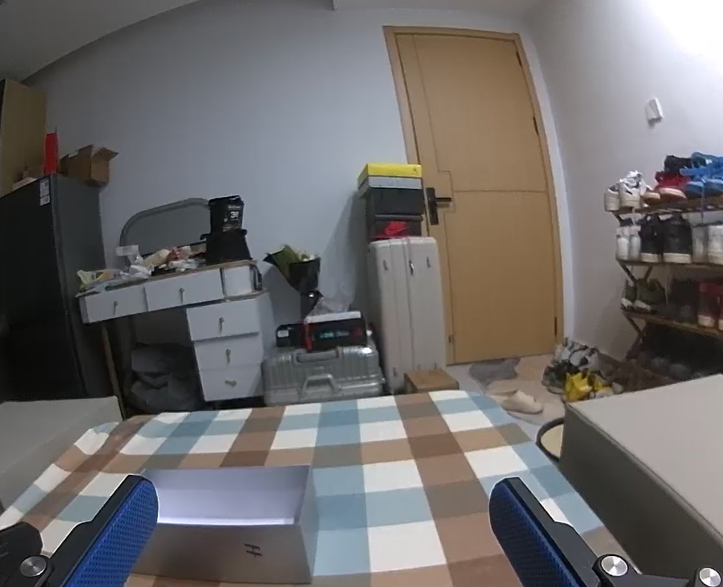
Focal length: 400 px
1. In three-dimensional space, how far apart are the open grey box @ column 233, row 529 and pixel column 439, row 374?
around 57.2 inches
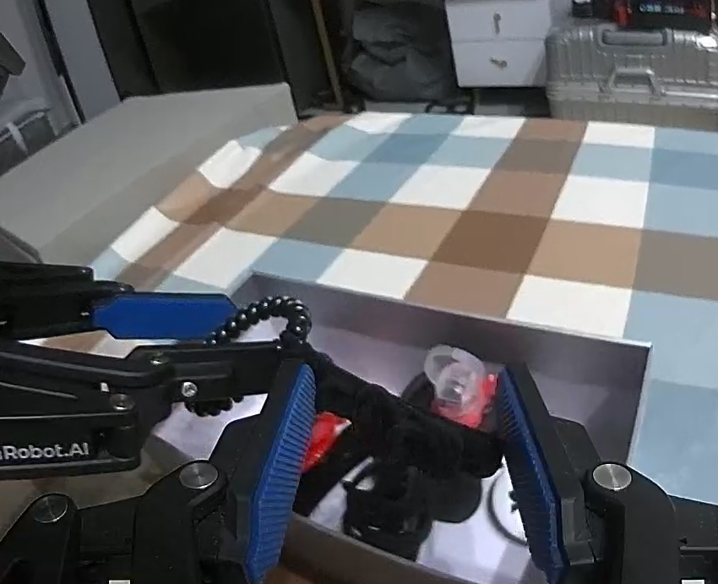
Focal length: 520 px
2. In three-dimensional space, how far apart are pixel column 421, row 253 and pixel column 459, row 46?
around 56.1 inches
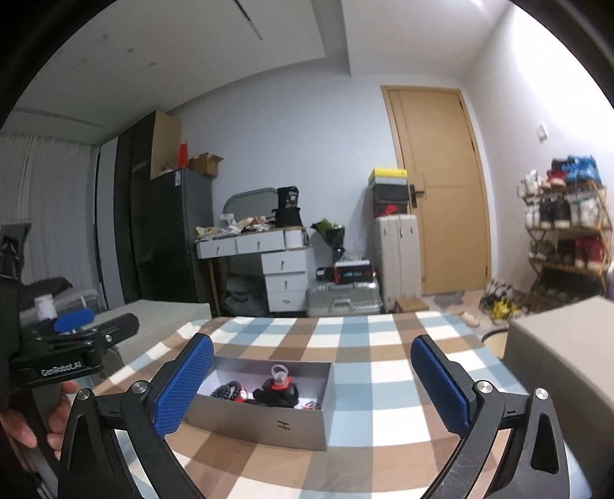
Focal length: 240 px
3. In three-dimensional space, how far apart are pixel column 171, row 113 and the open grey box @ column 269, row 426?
around 140.1 inches
